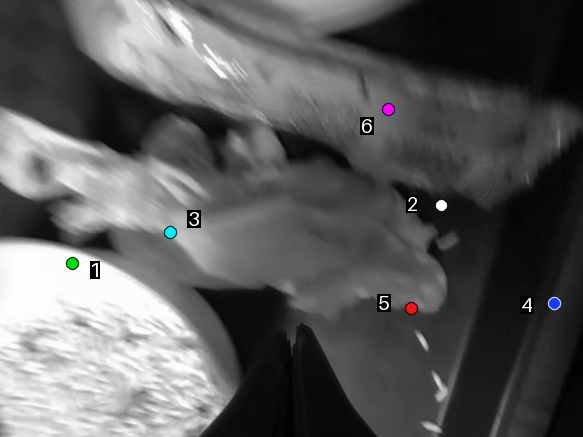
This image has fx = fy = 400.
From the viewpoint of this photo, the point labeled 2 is fourteen centimetres away.
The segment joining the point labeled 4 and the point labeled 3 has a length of fourteen centimetres.
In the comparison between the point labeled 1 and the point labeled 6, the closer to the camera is the point labeled 6.
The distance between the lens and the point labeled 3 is twelve centimetres.
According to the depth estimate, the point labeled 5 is fourteen centimetres from the camera.
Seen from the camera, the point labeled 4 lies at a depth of fourteen centimetres.
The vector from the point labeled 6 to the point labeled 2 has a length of five centimetres.
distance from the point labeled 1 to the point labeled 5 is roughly twelve centimetres
